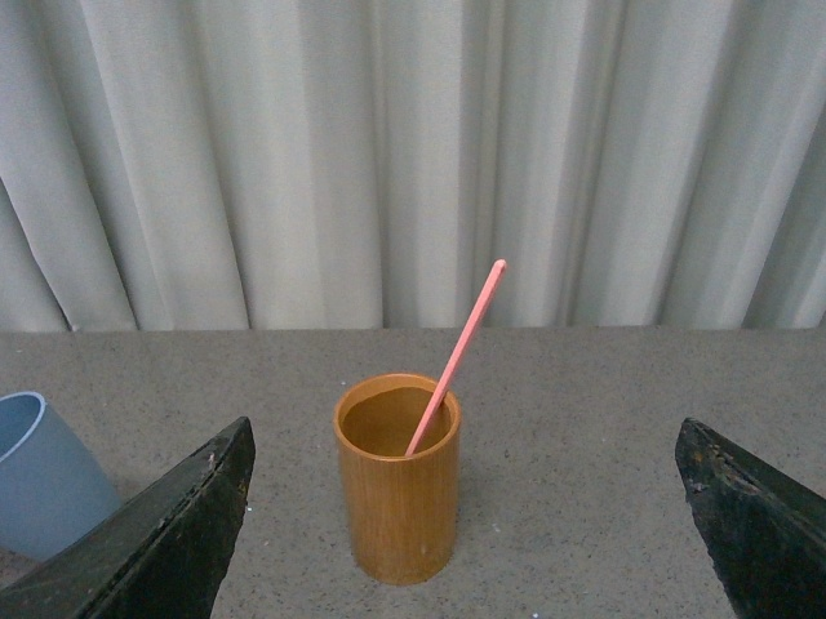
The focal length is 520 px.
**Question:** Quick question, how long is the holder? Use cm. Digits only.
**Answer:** 14.6

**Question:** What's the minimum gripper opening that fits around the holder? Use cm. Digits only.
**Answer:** 7.5

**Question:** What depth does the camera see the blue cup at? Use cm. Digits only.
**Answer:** 32.1

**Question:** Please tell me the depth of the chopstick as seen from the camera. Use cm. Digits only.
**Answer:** 33.0

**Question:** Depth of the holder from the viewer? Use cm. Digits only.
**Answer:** 30.5

